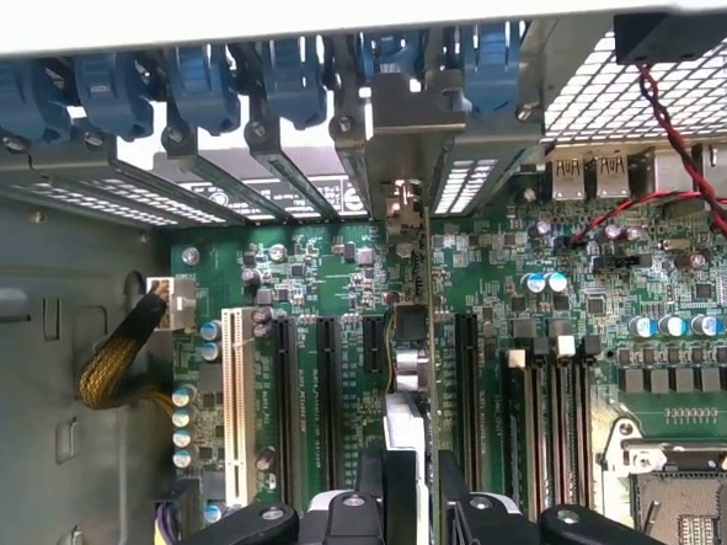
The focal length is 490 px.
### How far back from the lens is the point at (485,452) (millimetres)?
The point at (485,452) sits about 213 millimetres away.

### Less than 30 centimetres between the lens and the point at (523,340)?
yes

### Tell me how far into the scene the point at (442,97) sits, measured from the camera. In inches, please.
It's 4.3 inches away.

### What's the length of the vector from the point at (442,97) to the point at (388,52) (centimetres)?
Estimated: 1.6 centimetres.

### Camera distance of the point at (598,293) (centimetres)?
It's 21.2 centimetres away.

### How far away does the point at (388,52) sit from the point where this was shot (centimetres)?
Approximately 10.4 centimetres.

